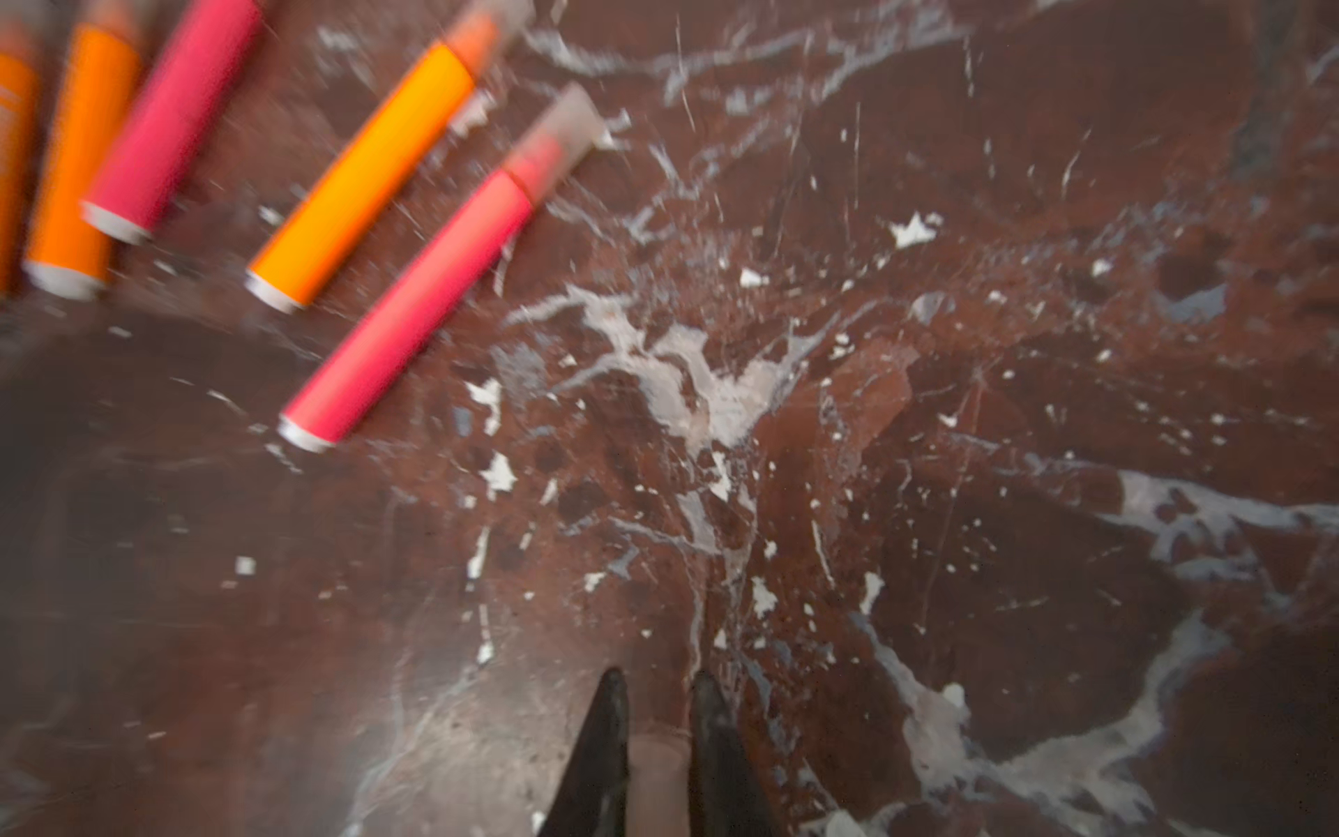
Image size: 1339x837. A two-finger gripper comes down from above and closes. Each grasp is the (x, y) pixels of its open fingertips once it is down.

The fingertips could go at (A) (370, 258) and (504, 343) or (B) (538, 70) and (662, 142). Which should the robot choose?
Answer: A

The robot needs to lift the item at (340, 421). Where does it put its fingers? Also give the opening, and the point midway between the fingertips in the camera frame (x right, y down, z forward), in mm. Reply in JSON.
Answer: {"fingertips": [[422, 241], [499, 305]], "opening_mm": 36, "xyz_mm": [-62, -46, 153]}

